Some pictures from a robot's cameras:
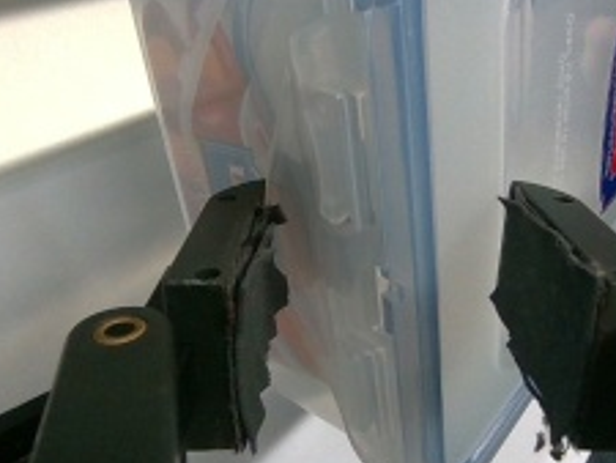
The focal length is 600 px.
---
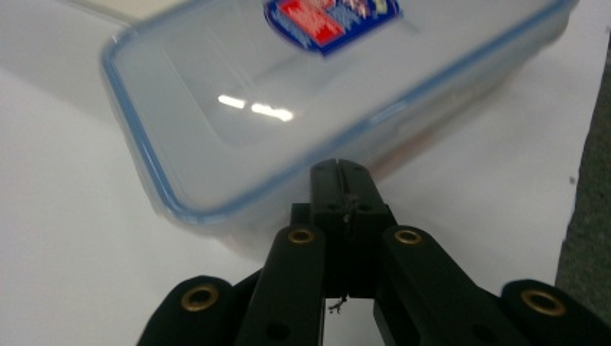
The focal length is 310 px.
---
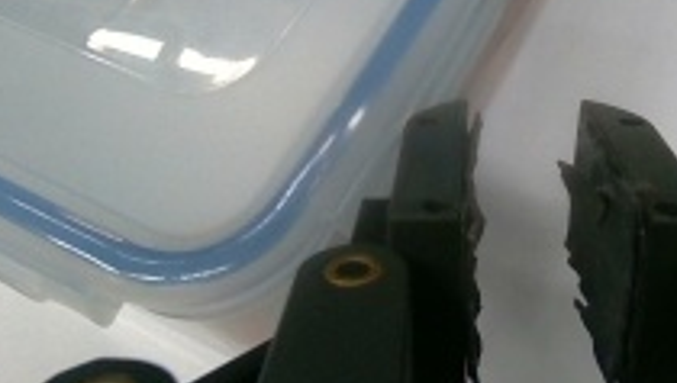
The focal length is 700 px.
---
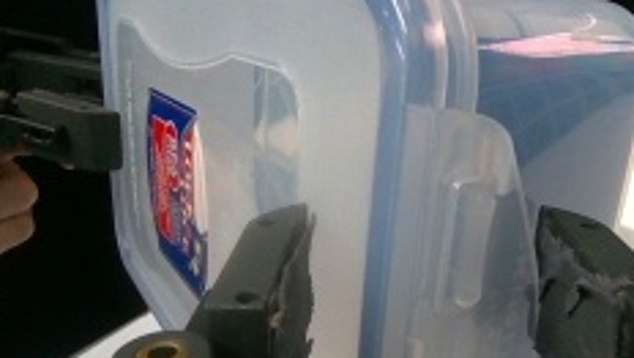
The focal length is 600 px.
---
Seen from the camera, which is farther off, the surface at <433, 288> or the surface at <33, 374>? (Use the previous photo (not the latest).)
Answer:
the surface at <33, 374>
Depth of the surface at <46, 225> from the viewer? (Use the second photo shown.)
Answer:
188 millimeters
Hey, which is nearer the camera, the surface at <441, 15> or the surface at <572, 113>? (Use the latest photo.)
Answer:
the surface at <441, 15>
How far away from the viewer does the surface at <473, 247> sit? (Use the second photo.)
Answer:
156 millimeters
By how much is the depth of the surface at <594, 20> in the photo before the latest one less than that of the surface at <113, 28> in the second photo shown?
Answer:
84 millimeters
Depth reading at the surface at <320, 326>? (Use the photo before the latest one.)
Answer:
66 millimeters
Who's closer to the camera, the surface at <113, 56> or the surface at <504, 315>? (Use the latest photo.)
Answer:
the surface at <504, 315>
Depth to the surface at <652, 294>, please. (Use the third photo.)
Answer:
74 millimeters
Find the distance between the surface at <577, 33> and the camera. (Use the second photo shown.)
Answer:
218 millimeters
